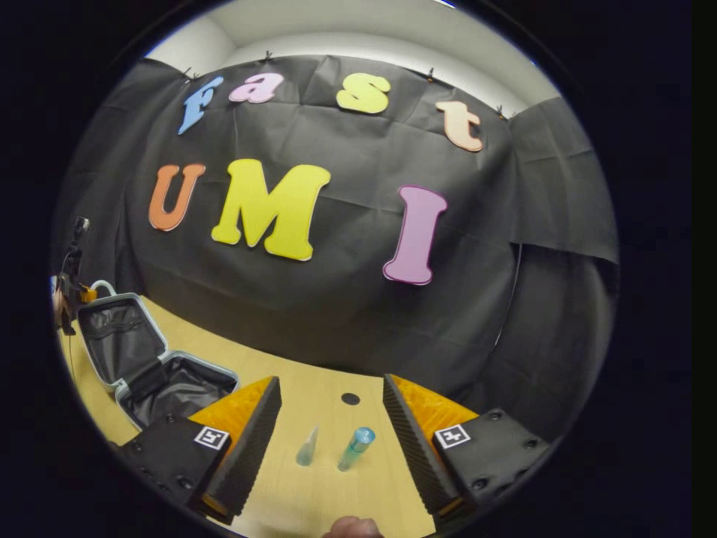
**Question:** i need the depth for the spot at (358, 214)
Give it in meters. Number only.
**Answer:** 0.756

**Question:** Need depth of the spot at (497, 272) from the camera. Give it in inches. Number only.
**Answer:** 32.2

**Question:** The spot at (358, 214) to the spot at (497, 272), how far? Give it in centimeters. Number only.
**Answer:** 56.0

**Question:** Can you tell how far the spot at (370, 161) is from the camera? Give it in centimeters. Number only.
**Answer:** 74.4

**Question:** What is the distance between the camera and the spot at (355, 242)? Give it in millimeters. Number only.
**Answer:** 756

